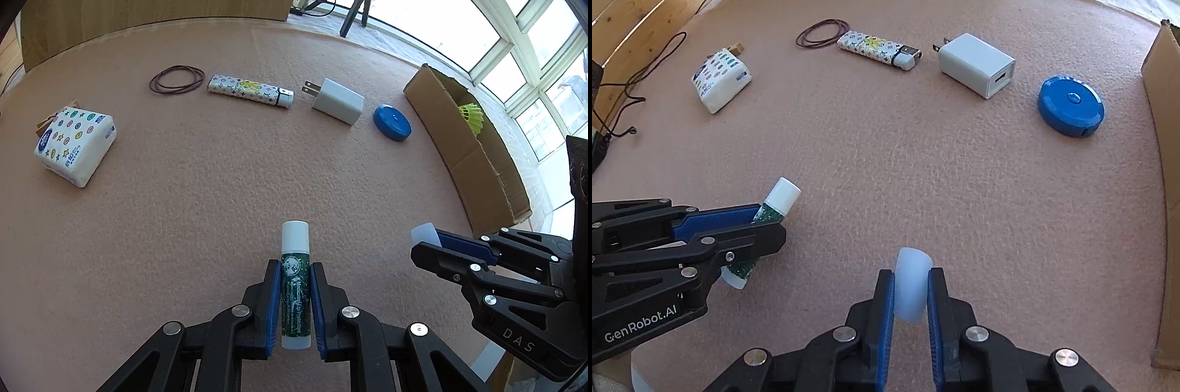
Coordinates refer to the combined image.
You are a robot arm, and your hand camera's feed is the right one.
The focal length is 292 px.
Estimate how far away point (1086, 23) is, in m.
0.224
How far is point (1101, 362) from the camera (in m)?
0.116
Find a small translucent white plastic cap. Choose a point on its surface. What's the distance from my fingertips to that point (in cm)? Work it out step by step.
Where the fingertips would meet: at (912, 283), depth ≈ 12.9 cm
Small translucent white plastic cap: at (912, 291), depth ≈ 11.4 cm
Ahead = object depth - fingertip depth = 11.4 - 12.9 = -1.5 cm
Right of the fingertips ≈ 0.0 cm
Down from the fingertips ≈ -0.1 cm
Distance = √(ahead² + right² + down²) = √((-1.5)² + 0.0² + (-0.1)²) = 1.5 cm
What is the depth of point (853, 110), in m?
0.204
